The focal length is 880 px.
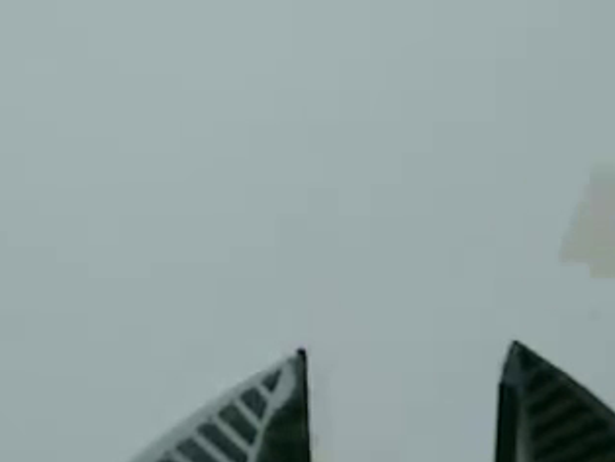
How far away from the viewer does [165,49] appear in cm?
42.2

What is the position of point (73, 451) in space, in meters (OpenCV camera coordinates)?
(-0.112, 0.107, 0.447)

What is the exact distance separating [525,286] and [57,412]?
239 mm

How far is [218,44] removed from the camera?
1.390 feet

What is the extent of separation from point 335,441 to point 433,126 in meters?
0.168

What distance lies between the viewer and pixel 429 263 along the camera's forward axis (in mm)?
445

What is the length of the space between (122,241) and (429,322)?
156 millimetres

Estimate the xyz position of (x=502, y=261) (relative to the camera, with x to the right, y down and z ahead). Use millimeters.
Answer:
(100, 16, 446)

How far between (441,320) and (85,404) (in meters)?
0.179

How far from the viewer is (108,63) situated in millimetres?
420

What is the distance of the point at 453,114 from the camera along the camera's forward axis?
0.436 meters

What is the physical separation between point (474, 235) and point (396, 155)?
2.27 inches

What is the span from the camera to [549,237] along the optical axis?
1.461 ft

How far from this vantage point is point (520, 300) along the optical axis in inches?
17.66

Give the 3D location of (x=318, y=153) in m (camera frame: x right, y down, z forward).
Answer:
(0.005, -0.038, 0.434)

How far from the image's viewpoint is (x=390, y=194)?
0.439m

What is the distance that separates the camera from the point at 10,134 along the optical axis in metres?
0.421

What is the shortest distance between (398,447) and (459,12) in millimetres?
224
